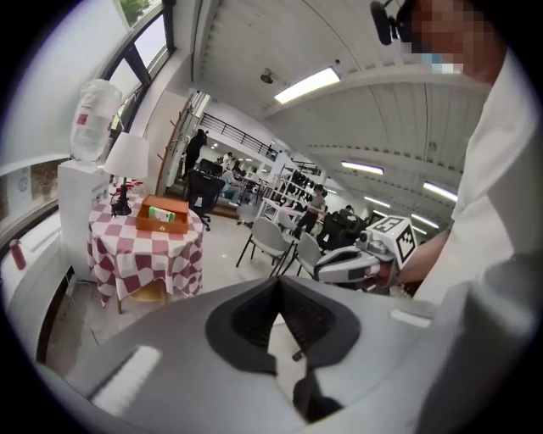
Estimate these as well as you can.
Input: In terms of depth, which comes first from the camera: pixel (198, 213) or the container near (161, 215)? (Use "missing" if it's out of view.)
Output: the container near (161, 215)
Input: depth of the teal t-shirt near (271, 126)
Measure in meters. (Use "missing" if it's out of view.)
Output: missing
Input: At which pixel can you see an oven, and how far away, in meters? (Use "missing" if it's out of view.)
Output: missing
